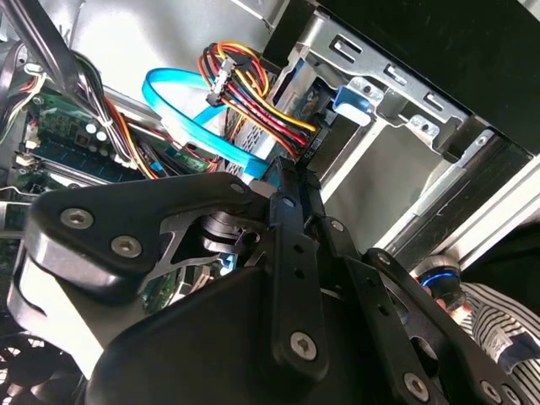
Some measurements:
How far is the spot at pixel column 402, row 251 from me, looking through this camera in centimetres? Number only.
18
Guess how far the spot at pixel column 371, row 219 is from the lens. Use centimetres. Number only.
23
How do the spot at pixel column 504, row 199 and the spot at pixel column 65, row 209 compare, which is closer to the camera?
spot at pixel column 65, row 209
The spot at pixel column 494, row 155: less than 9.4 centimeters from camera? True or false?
False.
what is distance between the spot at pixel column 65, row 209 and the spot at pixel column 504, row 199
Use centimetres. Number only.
47
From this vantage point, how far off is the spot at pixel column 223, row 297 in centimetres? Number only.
7
